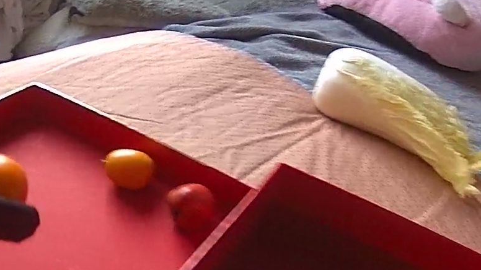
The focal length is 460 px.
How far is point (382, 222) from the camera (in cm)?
28.6
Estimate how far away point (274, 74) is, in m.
0.558
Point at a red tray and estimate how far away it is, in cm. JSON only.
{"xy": [300, 231], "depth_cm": 31.7}
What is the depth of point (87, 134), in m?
0.406
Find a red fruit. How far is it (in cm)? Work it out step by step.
Position in the image: (193, 204)
Edges: (184, 184), (201, 230)
Size in the image = √((201 - 184)² + (230 - 184)²) = 49 px
True size ≈ 3.6 cm
Distance from the camera = focal length × true size / size in the image = 460 × 3.6 / 49 = 33.8 cm
